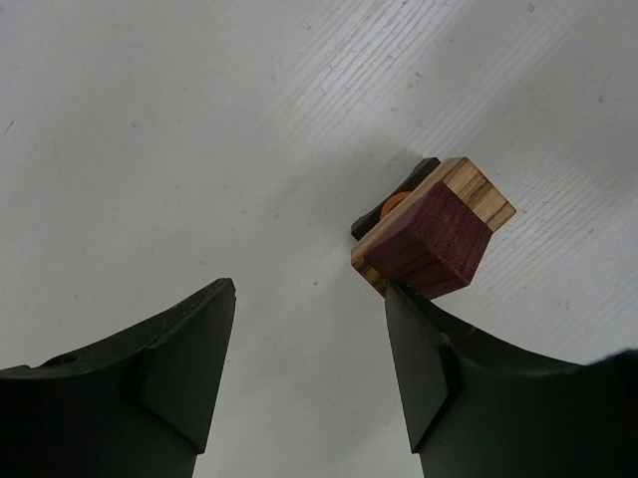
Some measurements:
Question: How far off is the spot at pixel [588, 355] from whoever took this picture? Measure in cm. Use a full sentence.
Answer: Seen from the camera, the spot at pixel [588, 355] lies at a depth of 24.2 centimetres.

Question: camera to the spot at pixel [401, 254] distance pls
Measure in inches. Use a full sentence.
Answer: Along the camera's viewing axis, the spot at pixel [401, 254] is 5.4 inches out.

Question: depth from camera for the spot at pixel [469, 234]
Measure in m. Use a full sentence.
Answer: The spot at pixel [469, 234] is at a depth of 0.137 metres.

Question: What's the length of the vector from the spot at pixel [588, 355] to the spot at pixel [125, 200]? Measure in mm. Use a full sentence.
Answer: A straight line from the spot at pixel [588, 355] to the spot at pixel [125, 200] would be 307 millimetres long.

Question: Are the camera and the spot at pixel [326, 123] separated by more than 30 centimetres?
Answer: no

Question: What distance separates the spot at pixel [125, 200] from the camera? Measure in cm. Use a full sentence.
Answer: In this image, the depth of the spot at pixel [125, 200] is roughly 24.4 centimetres.

